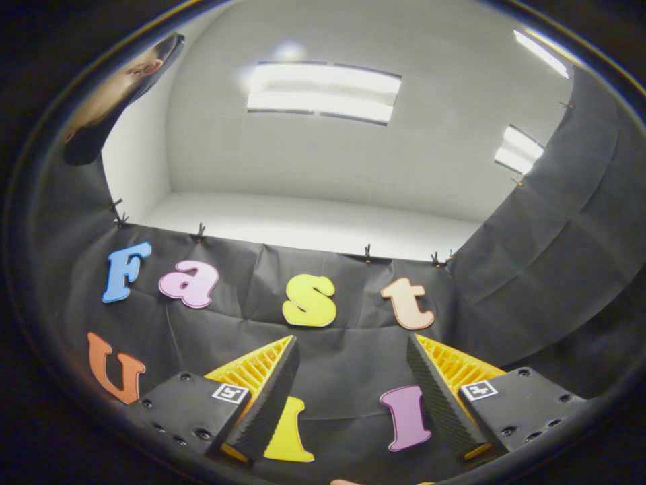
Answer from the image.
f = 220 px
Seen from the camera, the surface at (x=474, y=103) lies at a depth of 1287 mm.
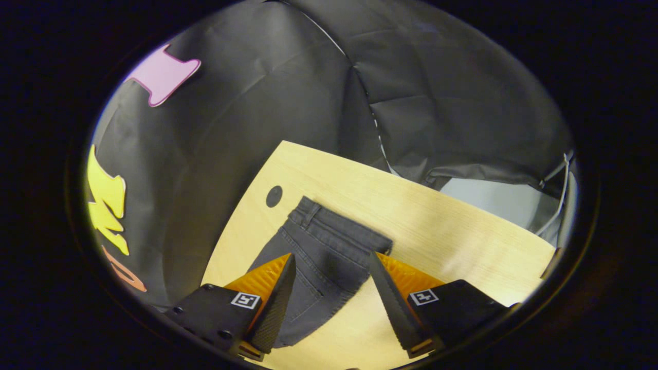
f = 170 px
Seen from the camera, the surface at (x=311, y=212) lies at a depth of 241 mm.
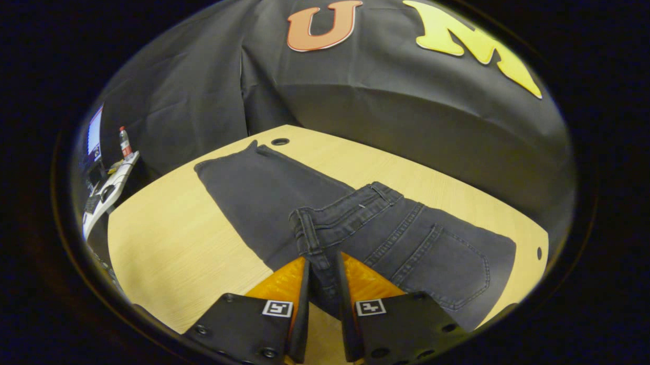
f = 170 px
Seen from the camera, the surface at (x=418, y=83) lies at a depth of 289 mm.
